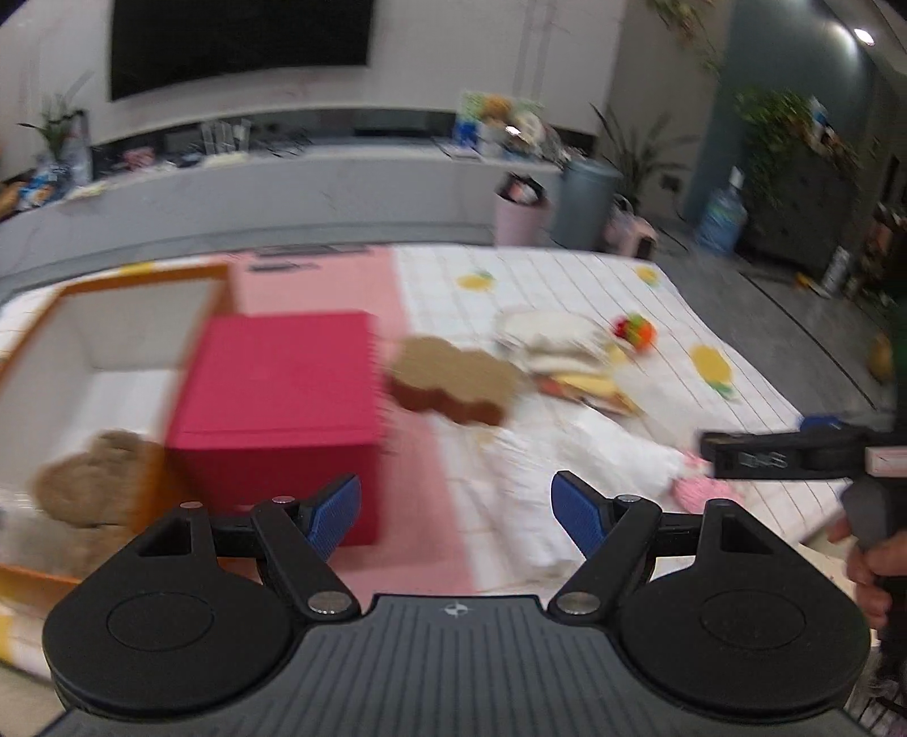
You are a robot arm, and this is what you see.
Question: After a 90-degree clockwise rotation of the image, is the brown coir-topped scouring sponge near (464, 385) positioned below or above the brown plush near (102, 469)?
[a] below [b] above
Answer: [a]

Question: If the brown plush near (102, 469) were pulled directly toward the brown coir-topped scouring sponge near (464, 385), would it move to the right or left in the image?
[a] left [b] right
Answer: [b]

Question: If a radar at the camera scanned the scene, which of the brown coir-topped scouring sponge near (464, 385) or the brown plush near (102, 469) would give the shorter echo delay?
[a] the brown plush [b] the brown coir-topped scouring sponge
Answer: [a]

Question: If you stood in front of the camera facing into its lens, which hand would be on the side of the red box near (275, 413): right or left?
[a] left [b] right
Answer: [b]

Question: Would a depth camera at this viewpoint give the brown coir-topped scouring sponge near (464, 385) a lesser depth reading than the brown plush near (102, 469)?
[a] no [b] yes
Answer: [a]

